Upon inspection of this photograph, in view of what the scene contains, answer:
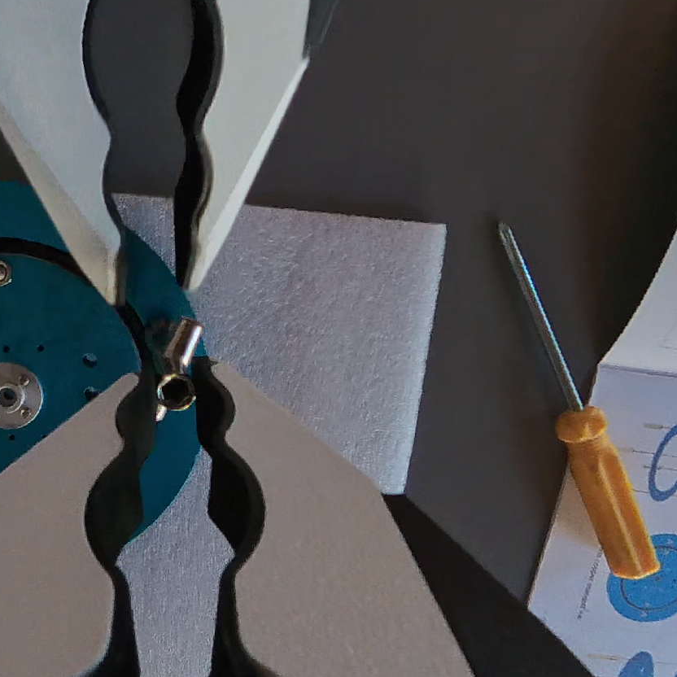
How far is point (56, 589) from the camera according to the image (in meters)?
0.071

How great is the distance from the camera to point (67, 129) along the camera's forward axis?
0.436ft

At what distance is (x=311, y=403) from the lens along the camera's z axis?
23.7cm

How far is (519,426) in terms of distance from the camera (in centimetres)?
26.8

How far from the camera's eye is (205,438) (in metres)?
0.132

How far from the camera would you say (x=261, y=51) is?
14.4cm

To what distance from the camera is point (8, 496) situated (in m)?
0.085

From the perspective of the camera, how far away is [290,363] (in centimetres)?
23.3

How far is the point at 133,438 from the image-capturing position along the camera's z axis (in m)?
0.108
